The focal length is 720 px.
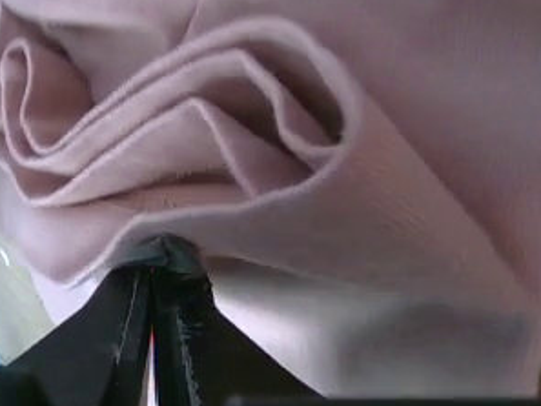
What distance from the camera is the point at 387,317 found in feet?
0.412

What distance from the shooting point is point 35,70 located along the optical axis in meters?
0.148

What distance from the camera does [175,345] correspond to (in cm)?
9.4

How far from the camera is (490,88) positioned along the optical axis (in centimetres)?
9.7

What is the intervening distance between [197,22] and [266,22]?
2.6 centimetres

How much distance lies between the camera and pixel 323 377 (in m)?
0.144

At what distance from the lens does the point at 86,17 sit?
0.464 feet

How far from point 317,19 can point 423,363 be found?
62 millimetres

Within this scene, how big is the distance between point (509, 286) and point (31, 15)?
113 millimetres

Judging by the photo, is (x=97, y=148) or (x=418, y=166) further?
(x=97, y=148)

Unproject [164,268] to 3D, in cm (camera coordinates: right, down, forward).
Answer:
(-1.9, 1.1, 12.4)

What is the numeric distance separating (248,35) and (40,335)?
40.1 cm

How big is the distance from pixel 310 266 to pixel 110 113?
4.4cm

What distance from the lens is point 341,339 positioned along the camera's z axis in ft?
0.448

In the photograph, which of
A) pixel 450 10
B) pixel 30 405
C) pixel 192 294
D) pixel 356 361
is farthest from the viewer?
pixel 356 361

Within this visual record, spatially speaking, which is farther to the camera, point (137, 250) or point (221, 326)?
point (137, 250)

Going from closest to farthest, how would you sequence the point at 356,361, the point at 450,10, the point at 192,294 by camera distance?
the point at 450,10 → the point at 192,294 → the point at 356,361

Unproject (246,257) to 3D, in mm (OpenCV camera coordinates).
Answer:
(-4, 9, 114)

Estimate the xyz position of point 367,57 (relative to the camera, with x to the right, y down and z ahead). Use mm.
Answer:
(13, -21, 104)

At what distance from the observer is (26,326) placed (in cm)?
48.6

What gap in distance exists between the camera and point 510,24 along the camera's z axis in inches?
3.62

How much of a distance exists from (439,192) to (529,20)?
2.5 cm

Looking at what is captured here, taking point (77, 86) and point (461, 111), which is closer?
point (461, 111)
